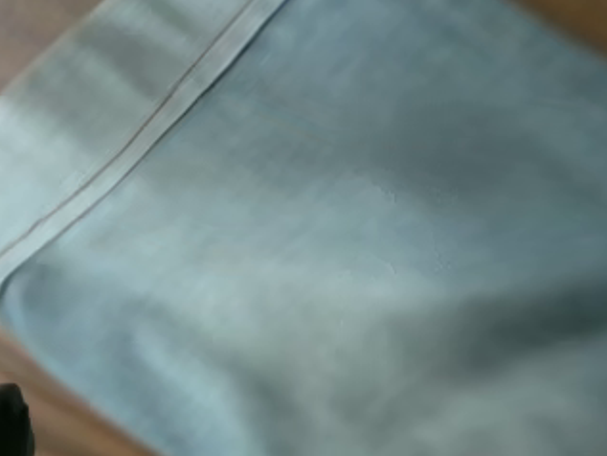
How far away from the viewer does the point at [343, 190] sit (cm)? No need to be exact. 20 cm
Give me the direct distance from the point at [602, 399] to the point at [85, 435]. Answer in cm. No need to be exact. 20 cm
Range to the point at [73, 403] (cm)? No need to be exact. 24 cm
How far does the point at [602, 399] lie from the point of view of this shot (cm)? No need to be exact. 23 cm
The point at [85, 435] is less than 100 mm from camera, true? no
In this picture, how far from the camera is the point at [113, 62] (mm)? 185 mm
